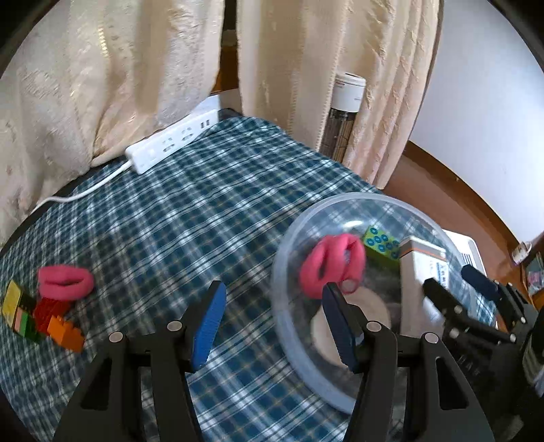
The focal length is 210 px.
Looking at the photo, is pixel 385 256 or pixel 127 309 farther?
pixel 385 256

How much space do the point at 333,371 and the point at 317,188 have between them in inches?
8.29

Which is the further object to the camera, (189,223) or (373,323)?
(189,223)

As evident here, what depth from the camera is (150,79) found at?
216 millimetres

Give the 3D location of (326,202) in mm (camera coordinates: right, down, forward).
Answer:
(54, -28, 206)

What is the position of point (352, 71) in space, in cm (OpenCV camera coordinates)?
(28.0, -55.7, 53.6)

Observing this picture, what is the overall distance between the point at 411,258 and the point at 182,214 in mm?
246

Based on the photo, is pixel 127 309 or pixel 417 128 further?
pixel 417 128

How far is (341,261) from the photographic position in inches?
6.20

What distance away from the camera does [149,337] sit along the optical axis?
0.066m

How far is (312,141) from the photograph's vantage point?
47.7 centimetres

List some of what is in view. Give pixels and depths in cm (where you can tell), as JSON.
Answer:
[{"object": "white medicine box", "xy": [422, 268], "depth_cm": 15.7}, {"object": "pink hair tie", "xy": [331, 263]}, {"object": "clear plastic bowl", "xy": [295, 238]}, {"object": "green dotted block", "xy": [380, 243], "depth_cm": 19.7}, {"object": "white power strip", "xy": [169, 143], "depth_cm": 29.1}]

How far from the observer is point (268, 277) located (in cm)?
18.4

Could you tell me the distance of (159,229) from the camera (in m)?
0.210

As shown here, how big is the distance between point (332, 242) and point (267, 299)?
74 mm

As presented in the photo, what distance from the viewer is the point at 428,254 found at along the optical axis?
0.169 meters

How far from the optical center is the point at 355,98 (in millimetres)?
421

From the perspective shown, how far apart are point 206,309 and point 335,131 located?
0.567m
